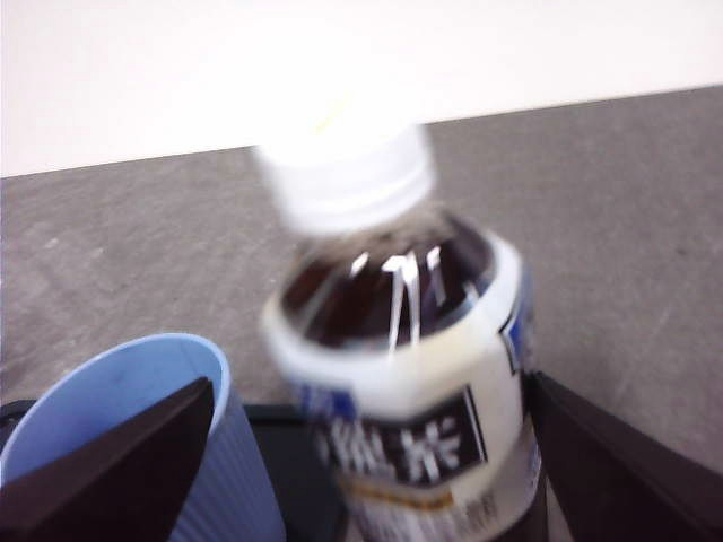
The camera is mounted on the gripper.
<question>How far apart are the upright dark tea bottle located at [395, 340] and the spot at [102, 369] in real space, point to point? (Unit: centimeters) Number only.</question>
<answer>16.9</answer>
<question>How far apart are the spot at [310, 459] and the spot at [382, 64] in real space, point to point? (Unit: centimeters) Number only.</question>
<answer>45.1</answer>
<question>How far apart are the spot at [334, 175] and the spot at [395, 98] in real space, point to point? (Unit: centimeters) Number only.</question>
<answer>53.7</answer>
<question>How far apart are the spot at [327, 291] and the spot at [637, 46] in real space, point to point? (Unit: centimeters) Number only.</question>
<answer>56.4</answer>
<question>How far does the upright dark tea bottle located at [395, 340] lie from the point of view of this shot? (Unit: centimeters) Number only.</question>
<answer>9.4</answer>
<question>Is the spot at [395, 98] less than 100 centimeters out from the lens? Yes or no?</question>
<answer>yes</answer>
